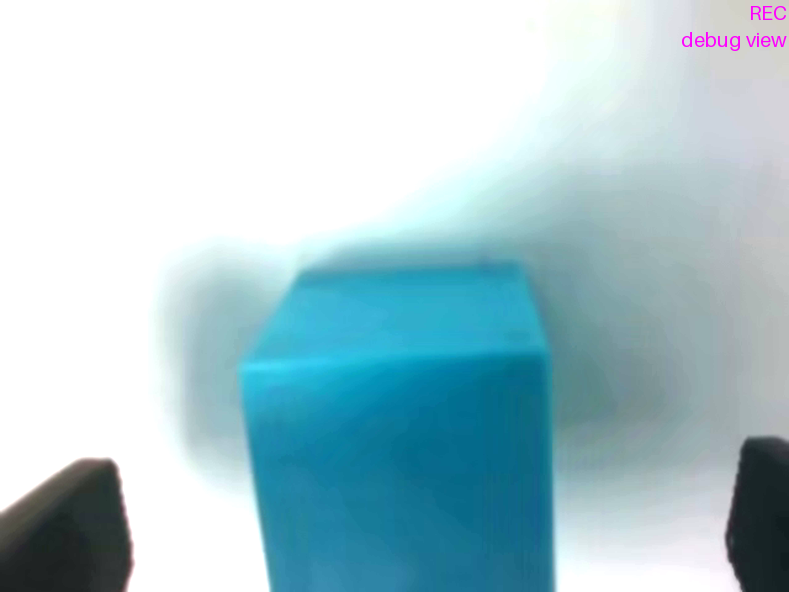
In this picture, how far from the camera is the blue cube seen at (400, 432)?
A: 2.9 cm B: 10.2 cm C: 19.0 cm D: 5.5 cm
B

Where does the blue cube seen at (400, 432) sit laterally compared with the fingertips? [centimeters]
Left by 0.2 cm.

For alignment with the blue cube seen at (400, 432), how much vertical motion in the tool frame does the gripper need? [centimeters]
Up by 1.8 cm.

